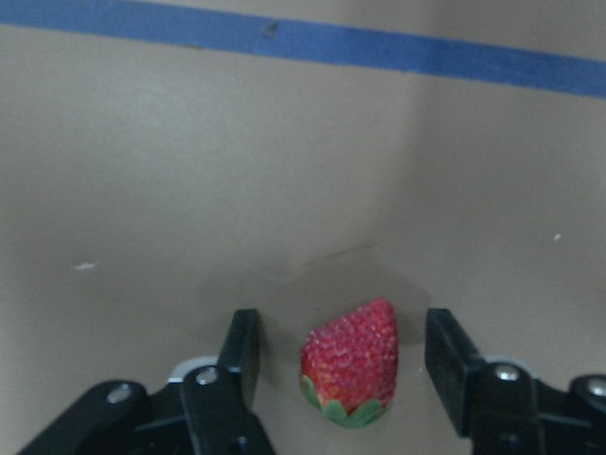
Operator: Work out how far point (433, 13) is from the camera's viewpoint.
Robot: 12.0 centimeters
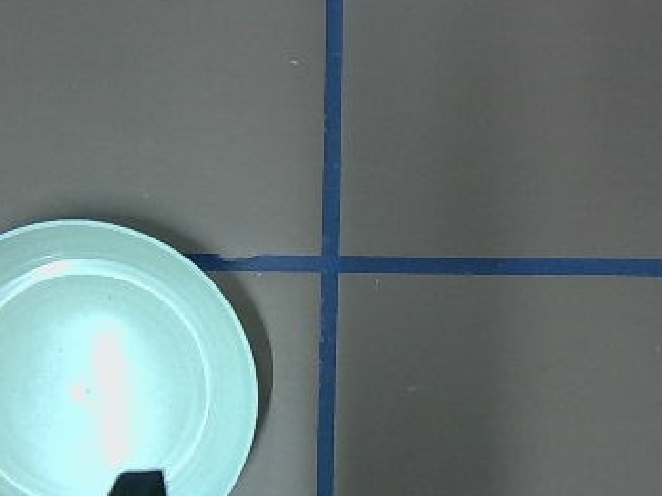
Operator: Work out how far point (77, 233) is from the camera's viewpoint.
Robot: 49.1 centimeters
